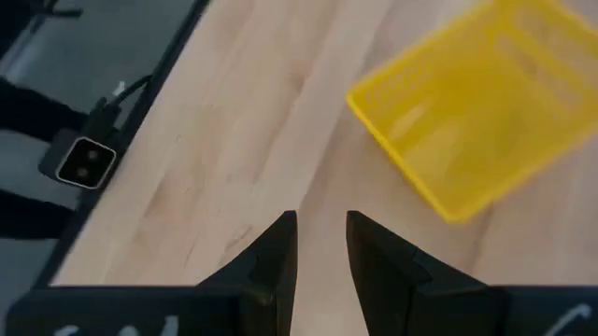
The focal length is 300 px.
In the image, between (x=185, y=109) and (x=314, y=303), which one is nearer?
(x=314, y=303)

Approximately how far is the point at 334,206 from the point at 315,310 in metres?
0.083

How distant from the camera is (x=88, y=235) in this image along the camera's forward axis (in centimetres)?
30.1

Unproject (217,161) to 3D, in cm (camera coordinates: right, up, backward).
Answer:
(-7.6, 0.8, -29.0)

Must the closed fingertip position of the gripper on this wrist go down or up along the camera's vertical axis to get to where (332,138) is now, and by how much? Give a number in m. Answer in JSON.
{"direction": "up", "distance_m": 0.047}

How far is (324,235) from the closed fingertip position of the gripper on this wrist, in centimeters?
14.6

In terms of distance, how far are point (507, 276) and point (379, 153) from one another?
0.423 ft

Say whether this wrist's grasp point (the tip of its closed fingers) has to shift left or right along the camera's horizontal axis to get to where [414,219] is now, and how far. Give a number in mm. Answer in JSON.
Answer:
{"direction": "right", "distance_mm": 83}

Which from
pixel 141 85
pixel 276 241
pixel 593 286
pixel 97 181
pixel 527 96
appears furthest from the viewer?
pixel 141 85

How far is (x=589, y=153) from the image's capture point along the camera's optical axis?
0.741 feet

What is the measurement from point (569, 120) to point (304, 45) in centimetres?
23.2

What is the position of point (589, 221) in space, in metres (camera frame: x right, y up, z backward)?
(0.208, -0.036, -0.214)

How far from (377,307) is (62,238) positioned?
34.8 cm

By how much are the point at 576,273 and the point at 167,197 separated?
1.087 feet

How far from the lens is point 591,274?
0.206m

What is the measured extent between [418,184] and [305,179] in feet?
0.333

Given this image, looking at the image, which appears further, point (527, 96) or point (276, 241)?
point (527, 96)

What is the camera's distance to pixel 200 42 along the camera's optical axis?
0.338m

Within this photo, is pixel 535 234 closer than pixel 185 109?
Yes

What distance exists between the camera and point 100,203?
1.011 ft

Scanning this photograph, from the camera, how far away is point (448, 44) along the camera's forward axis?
0.236m

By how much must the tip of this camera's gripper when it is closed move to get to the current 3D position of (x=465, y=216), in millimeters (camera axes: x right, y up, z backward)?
(90, -9, -70)

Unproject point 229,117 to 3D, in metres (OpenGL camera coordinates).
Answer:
(-0.067, 0.053, -0.302)

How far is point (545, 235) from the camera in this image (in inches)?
8.56

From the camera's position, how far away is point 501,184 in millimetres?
182

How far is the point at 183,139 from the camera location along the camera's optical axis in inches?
12.07

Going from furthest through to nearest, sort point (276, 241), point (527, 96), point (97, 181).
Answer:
point (97, 181) → point (527, 96) → point (276, 241)
